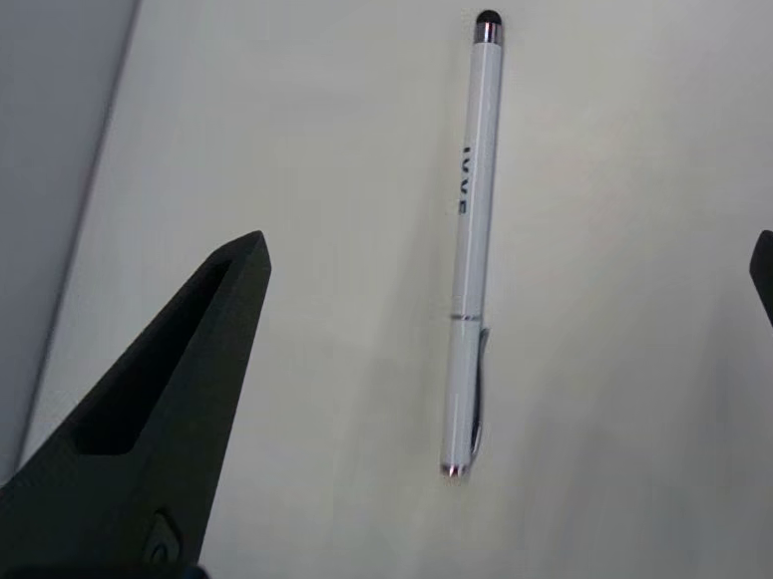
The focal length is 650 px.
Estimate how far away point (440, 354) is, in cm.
20.2
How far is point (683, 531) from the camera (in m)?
0.186
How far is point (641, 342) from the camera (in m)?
0.189
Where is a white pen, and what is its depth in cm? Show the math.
Position in the image: (475, 212)
Endpoints: (458, 478), (490, 10)
Apparent size = √((490 − 458)² + (478 − 10)²) = 469 px
Physical size ≈ 14.3 cm
Distance from the camera = focal length × physical size / apparent size = 650 × 14.3 / 469 = 19.8 cm
